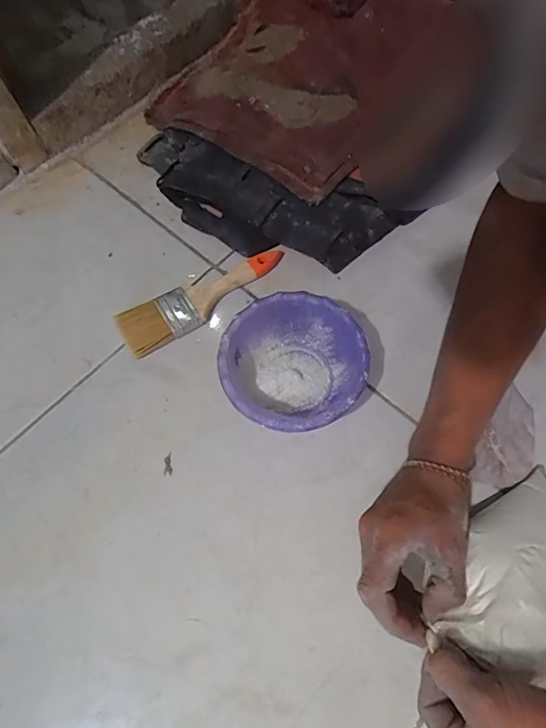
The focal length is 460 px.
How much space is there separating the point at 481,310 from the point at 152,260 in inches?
14.03

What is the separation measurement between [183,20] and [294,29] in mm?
148

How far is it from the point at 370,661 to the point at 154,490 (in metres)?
0.223

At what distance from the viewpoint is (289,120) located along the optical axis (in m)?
0.539

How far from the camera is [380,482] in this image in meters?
0.397

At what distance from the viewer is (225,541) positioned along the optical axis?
0.389 metres

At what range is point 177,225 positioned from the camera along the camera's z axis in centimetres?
53.6

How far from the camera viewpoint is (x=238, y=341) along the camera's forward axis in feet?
1.371

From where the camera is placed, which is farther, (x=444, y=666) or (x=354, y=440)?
(x=354, y=440)

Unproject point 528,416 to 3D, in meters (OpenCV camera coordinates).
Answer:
(0.236, 0.048, 0.411)

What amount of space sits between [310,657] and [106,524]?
20.0cm

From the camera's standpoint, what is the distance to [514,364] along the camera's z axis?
13.02 inches

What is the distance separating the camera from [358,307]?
0.476 m

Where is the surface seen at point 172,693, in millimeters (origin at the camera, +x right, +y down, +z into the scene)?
(-75, 247, 348)

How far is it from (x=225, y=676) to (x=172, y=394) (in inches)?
9.25

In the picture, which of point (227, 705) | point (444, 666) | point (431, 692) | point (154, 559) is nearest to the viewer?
point (444, 666)

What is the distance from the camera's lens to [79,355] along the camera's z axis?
1.525 ft

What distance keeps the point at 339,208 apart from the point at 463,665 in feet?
1.354

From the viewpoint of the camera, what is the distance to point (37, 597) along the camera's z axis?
0.381 meters

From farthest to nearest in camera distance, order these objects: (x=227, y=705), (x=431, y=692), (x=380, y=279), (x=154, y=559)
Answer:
(x=380, y=279), (x=154, y=559), (x=227, y=705), (x=431, y=692)

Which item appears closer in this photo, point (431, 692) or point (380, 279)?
point (431, 692)

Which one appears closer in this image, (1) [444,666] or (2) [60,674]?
(1) [444,666]

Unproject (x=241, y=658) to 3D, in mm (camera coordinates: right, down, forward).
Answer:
(-24, 227, 355)
